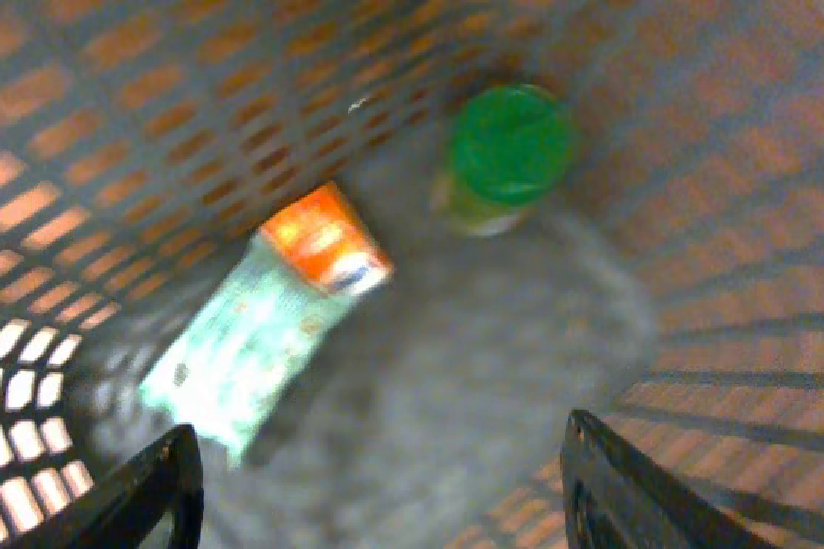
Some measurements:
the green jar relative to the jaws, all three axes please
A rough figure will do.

8cm to the right; 1cm up; 20cm forward

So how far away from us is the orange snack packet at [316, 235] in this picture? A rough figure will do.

About 32cm

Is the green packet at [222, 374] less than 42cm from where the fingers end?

Yes

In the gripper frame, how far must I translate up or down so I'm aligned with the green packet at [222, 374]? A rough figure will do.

11cm down

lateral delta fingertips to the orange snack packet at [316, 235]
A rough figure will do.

3cm to the left

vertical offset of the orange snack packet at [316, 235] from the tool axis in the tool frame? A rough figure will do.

5cm down

